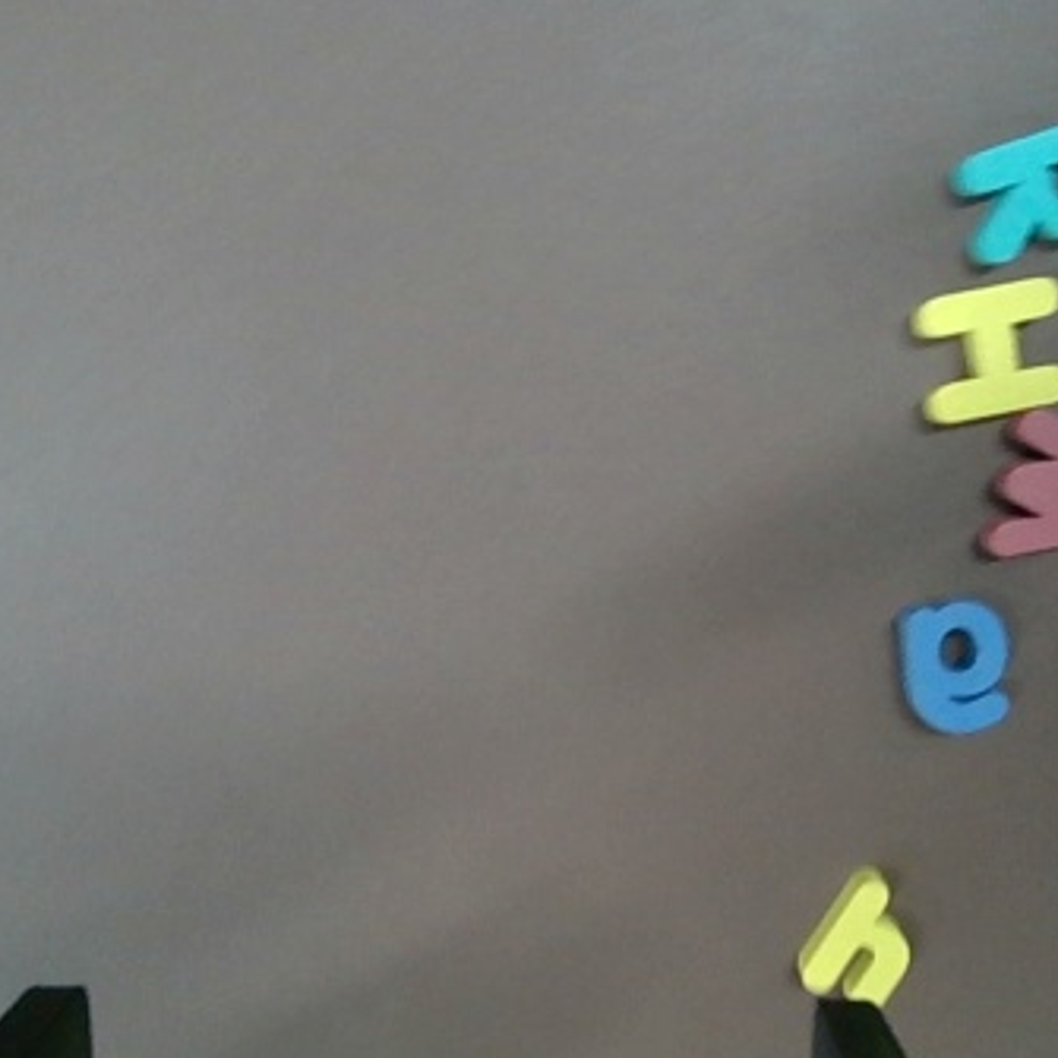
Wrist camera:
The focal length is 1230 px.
Prompt: Width across the blue letter at (x=952, y=645), please. I need it in cm.
Response: 2.5 cm

Prompt: Tell me the distance from the viewpoint to the blue letter at (x=952, y=645). I need it in cm.
Response: 30.4 cm

